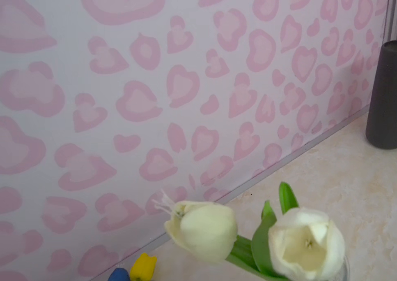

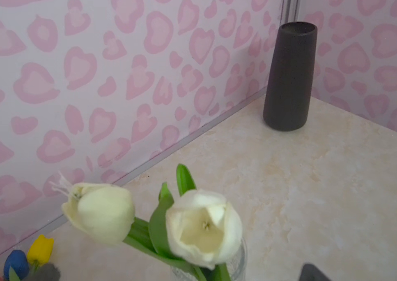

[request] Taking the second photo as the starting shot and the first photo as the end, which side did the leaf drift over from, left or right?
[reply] Left.
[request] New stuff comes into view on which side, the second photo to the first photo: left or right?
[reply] Left.
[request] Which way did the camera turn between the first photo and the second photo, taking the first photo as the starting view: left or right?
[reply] Right.
